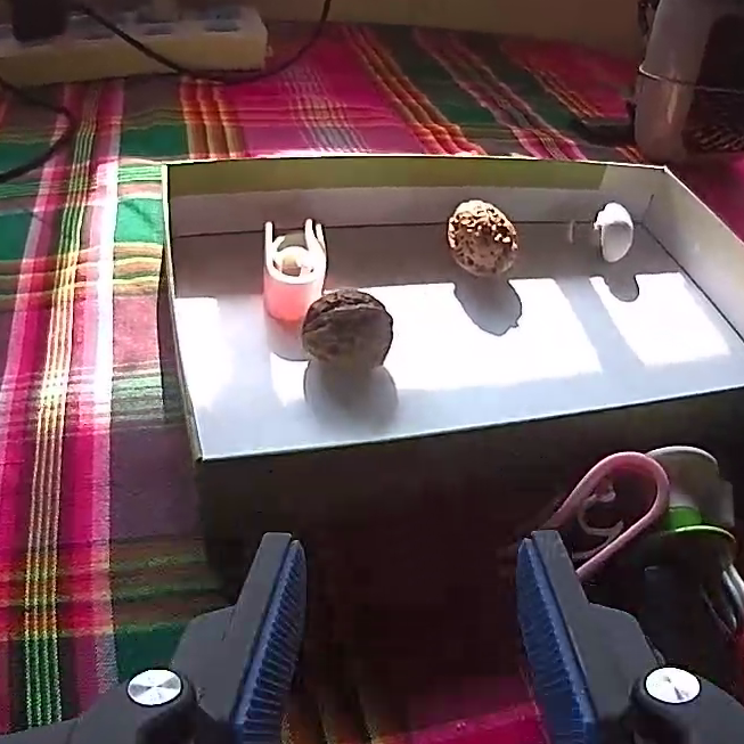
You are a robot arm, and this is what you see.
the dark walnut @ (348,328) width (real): 2.9 cm
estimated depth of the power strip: 40.7 cm
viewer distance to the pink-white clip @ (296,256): 25.4 cm
